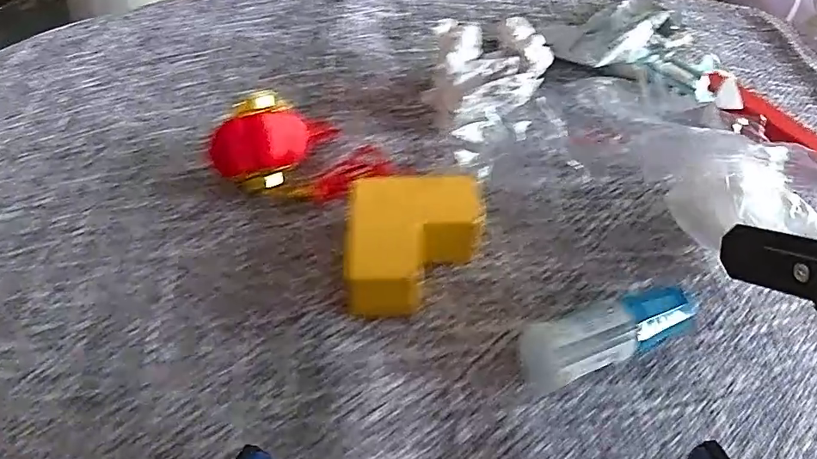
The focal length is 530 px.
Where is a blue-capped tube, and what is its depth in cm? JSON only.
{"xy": [603, 330], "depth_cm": 14.7}
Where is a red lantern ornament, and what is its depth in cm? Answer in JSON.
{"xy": [261, 145], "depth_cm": 15.7}
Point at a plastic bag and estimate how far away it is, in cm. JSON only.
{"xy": [732, 187], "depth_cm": 16.2}
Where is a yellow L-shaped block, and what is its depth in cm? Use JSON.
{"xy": [409, 239], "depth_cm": 15.0}
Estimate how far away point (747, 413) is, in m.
0.16
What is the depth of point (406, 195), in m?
0.16
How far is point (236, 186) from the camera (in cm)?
17.8
